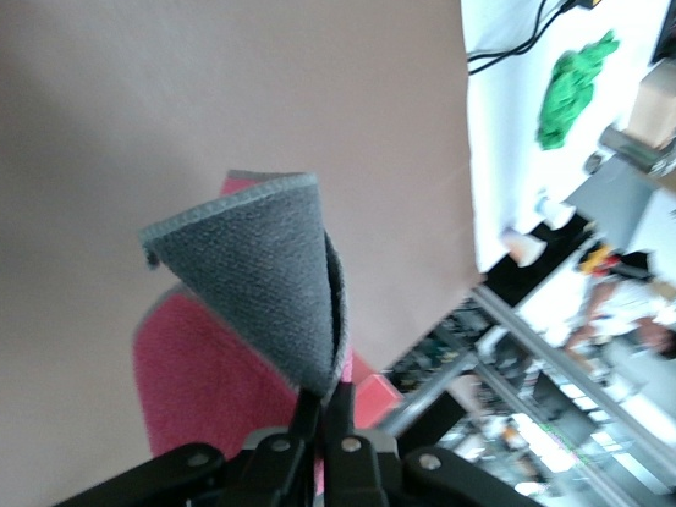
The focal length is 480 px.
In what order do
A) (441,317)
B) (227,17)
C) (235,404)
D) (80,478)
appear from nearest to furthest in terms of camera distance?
1. (235,404)
2. (227,17)
3. (80,478)
4. (441,317)

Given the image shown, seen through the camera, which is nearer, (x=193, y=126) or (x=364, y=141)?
(x=193, y=126)

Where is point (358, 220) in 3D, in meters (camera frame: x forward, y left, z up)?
(0.721, -0.032, 0.050)

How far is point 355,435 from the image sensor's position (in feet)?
0.40

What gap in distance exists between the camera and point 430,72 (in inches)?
24.62

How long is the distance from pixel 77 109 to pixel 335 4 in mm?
266

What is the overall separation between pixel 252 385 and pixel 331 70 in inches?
15.88

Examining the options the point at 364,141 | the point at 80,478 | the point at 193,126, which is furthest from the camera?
the point at 80,478

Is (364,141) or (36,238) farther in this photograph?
(364,141)

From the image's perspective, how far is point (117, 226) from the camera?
1.574 feet

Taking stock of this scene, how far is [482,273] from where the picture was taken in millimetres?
1177

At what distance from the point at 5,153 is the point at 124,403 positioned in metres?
0.37

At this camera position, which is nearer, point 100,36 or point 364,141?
point 100,36

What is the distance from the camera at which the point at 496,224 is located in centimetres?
105.3

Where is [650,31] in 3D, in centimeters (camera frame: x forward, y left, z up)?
(97.0, -66.7, 47.5)

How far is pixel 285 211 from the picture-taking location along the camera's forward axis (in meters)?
0.19

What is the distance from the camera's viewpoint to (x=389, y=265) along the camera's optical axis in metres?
0.86

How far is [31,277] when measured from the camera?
18.10 inches

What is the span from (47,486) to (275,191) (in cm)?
66.8

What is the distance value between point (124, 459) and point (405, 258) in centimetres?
55.9

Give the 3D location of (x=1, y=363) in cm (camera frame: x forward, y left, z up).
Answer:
(49.1, 34.0, -11.1)

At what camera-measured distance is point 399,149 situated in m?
0.68

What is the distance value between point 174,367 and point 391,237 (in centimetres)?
59.8
